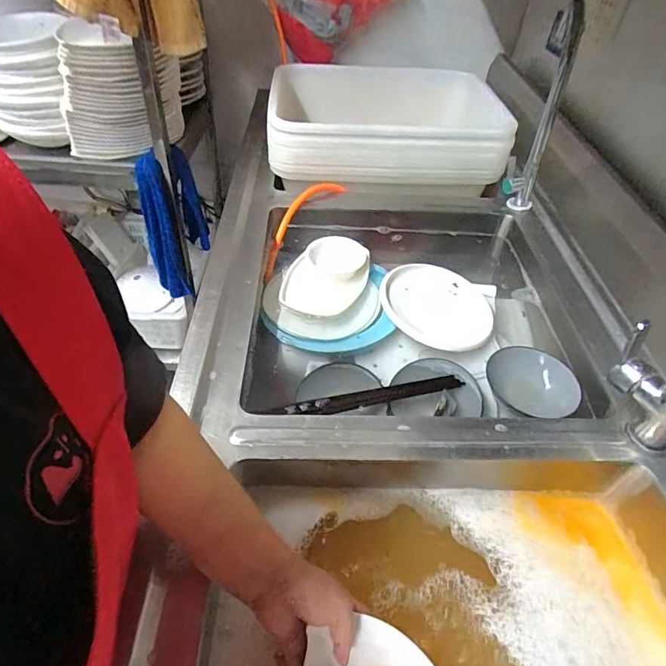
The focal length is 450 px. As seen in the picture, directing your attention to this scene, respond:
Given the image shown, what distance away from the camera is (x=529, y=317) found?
801mm

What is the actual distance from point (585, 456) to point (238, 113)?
1.387m

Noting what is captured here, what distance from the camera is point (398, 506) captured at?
1.870 feet

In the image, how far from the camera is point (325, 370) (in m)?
0.677

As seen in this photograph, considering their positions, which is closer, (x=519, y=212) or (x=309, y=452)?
(x=309, y=452)

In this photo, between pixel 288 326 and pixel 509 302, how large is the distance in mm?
415

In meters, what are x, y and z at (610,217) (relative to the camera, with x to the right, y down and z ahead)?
(0.484, -0.199, 0.787)

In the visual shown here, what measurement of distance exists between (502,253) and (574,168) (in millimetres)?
201

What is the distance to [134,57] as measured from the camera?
880mm

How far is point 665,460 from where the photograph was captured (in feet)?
1.742

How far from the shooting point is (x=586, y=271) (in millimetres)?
775

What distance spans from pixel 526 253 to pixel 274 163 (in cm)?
55.9

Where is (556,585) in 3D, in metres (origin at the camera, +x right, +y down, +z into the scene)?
(0.257, 0.290, 0.502)

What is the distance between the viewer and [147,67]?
906 mm

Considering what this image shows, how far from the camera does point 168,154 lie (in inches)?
40.58

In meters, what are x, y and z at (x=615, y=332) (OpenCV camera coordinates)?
(0.421, 0.000, 0.667)

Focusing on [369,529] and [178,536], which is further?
[369,529]

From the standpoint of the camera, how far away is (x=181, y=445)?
0.407 meters

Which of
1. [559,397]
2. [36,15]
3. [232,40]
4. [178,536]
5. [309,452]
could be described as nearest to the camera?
[178,536]

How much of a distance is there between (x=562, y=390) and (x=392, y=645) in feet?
1.462

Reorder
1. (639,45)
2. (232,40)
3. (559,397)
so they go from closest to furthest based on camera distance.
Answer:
(559,397), (639,45), (232,40)

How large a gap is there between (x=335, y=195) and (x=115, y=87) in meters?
0.488

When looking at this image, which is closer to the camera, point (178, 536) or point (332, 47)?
point (178, 536)
